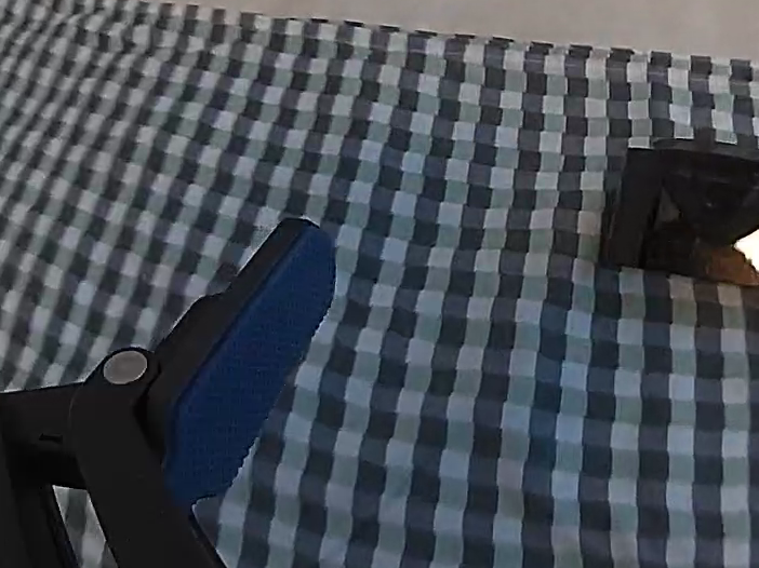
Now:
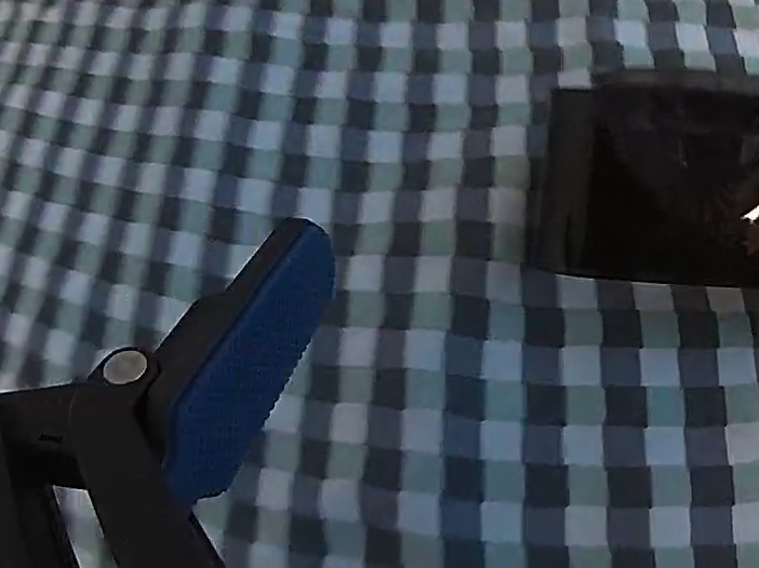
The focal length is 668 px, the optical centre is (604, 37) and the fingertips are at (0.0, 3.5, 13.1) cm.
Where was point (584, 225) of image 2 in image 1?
[642, 238]
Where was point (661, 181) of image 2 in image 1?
[694, 214]
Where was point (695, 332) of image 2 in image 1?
[708, 318]
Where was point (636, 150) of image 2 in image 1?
[678, 191]
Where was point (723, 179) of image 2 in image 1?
[731, 216]
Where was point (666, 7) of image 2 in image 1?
[706, 97]
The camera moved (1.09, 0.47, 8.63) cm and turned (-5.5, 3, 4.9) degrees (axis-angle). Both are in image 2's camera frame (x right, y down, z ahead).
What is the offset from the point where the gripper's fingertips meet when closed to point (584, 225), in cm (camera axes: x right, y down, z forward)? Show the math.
Same point in image 1: (642, 238)
Lens distortion: too large to triangulate
Estimated depth ≈ 14.4 cm
Right of the camera ≈ -0.5 cm
Down from the camera ≈ 4.2 cm
Offset = (right, down, depth) - fingertips = (-0.5, 4.2, 14.4) - (0.0, 3.5, 13.1) = (-0.5, 0.7, 1.3) cm
Between the fingers? maybe
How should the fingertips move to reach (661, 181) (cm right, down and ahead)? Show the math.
Same point in image 1: (694, 214)
Lens distortion: too large to triangulate
Estimated depth ≈ 14.3 cm
Right of the camera = (x - centre x) × depth / focal length = (661 - 604) × 14.3 / 668 = 1.2 cm
Down from the camera = (y - centre y) × depth / focal length = (181 - 37) × 14.3 / 668 = 3.1 cm
Offset = (right, down, depth) - fingertips = (1.2, 3.1, 14.3) - (0.0, 3.5, 13.1) = (1.2, -0.4, 1.2) cm
Between the fingers? maybe
